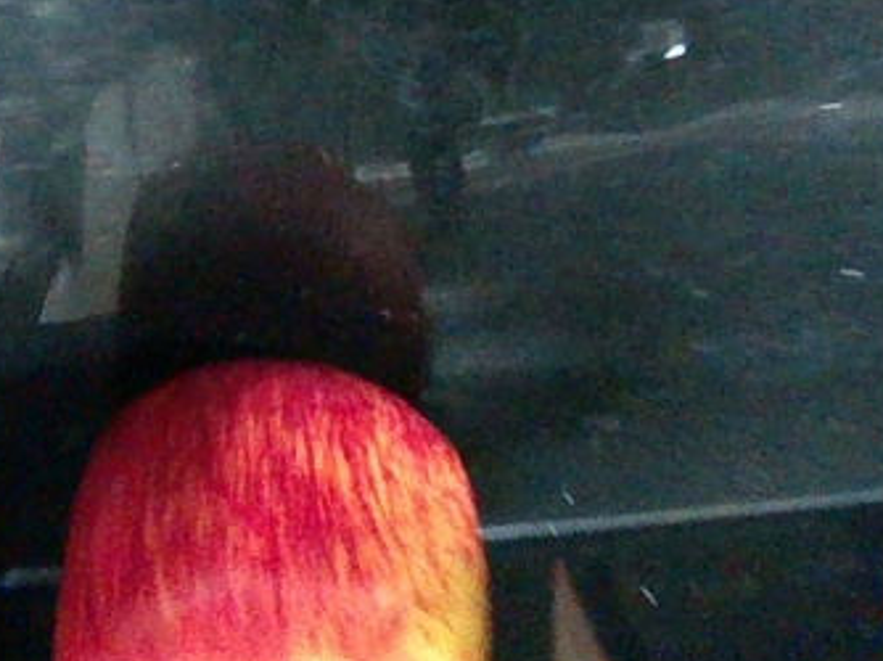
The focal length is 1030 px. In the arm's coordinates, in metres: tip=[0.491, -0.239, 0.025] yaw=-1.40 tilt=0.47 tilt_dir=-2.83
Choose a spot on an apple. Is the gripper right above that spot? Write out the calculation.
Apple: at (273, 635)
Where the gripper would land: (266, 586)
Error right in the picture: about 0.002 m
Error up in the picture: about 0.018 m, ignoring height (the point only appears below the landing spot because of the viewpoint)
Picture right, in the arm's axes = (cos(yaw), sin(yaw)) = (cos(-1.40), sin(-1.40)) = (0.170, -0.985)
Picture up, in the arm's axes = (-sin(yaw), cos(yaw)) = (0.985, 0.170)
Move = error right * picture right + error up * picture up = 0.002 * (0.170, -0.985) + 0.018 * (0.985, 0.170) = (0.018, 0.001) m
Goal = tip + move = (0.491, -0.239) + (0.018, 0.001) = (0.509, -0.238) m
Distance to move = sqrt(0.018^2 + 0.001^2) = 0.018 m
Lined up (within 0.02 m)? 0.018 < 0.02, so yes
